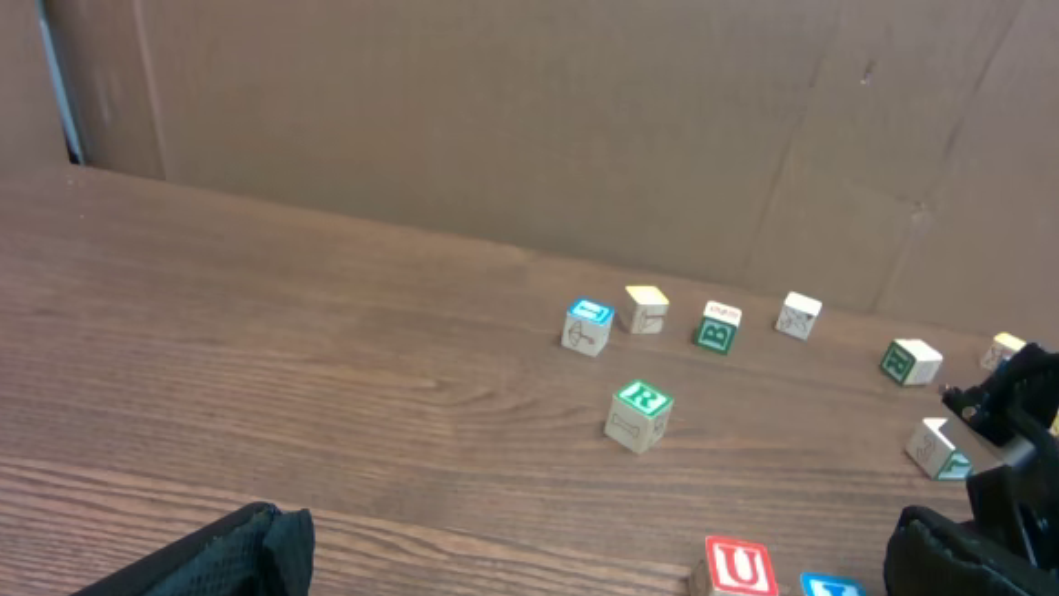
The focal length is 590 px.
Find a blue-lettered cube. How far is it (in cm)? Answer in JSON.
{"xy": [587, 316], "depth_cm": 45.0}
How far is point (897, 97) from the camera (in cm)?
52.2
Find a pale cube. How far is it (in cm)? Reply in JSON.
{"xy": [733, 582], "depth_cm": 26.4}
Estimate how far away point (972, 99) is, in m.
0.518
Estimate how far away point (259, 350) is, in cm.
39.4
